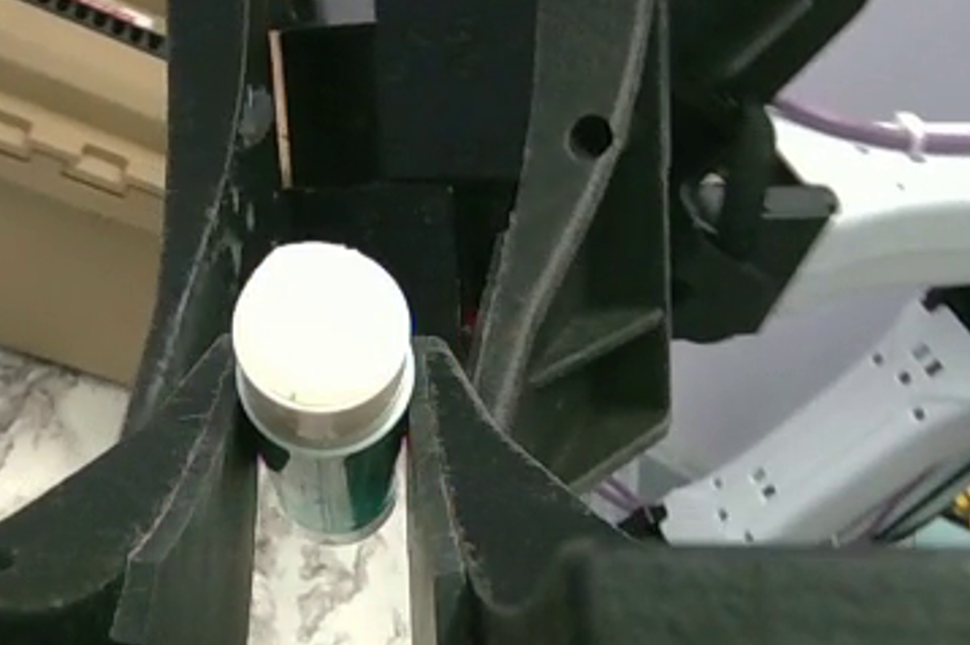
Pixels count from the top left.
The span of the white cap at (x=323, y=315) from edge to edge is 1.8 cm.
